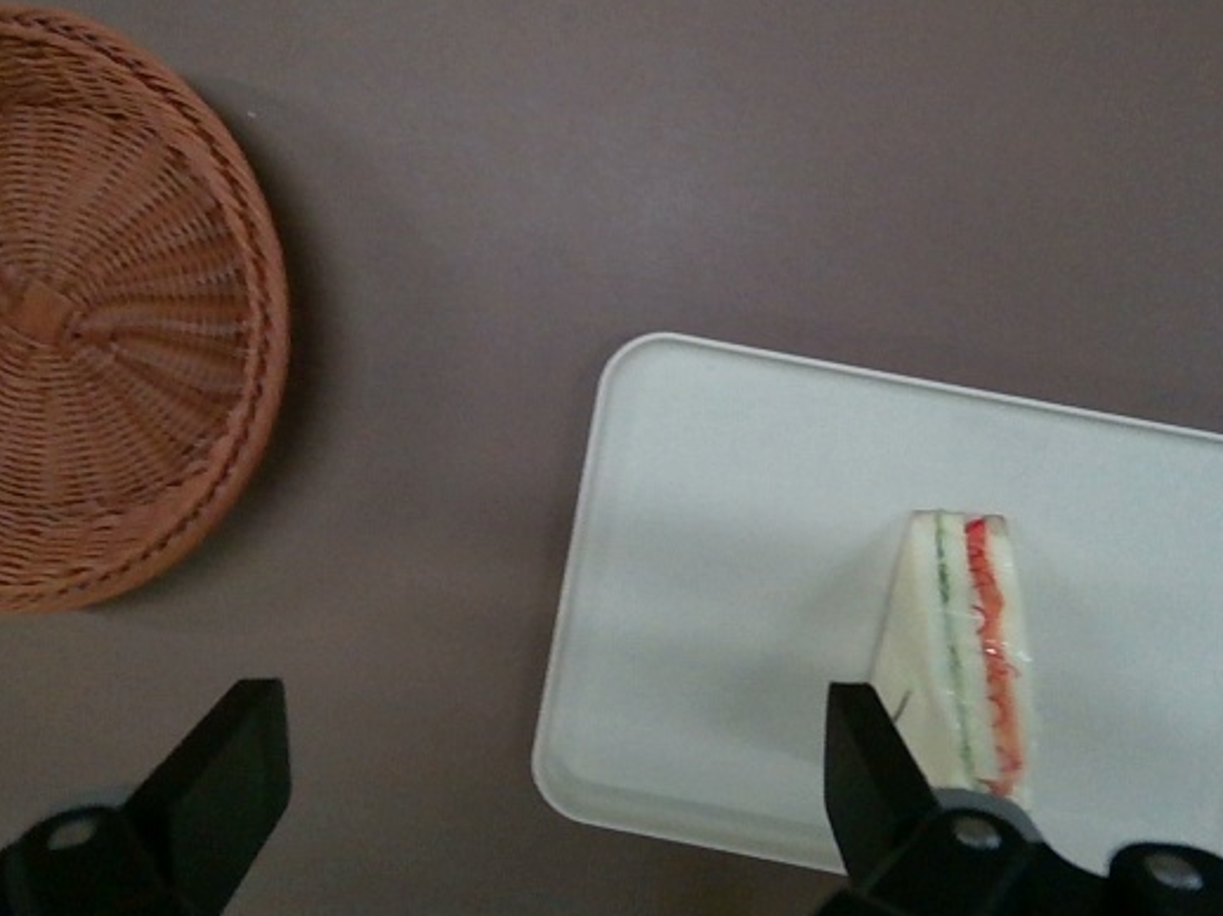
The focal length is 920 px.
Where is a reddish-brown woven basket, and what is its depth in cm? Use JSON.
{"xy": [83, 317], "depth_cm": 47.4}
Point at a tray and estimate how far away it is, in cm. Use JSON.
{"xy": [754, 480], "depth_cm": 47.6}
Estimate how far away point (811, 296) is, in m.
0.469
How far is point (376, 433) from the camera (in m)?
0.486
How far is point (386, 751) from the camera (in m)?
0.500
